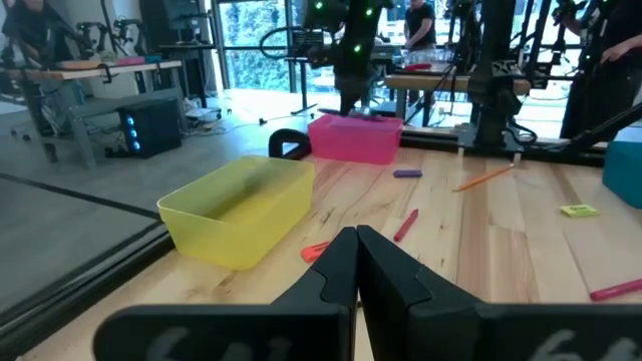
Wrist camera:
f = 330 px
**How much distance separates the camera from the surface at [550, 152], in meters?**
Approximately 0.635 m.

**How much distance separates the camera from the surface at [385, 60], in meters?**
Approximately 3.454 m.

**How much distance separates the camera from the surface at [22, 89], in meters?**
Approximately 2.922 m.

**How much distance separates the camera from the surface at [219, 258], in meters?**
Approximately 0.361 m.

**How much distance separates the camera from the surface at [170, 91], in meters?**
Approximately 3.349 m.

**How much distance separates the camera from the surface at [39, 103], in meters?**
Approximately 3.041 m.

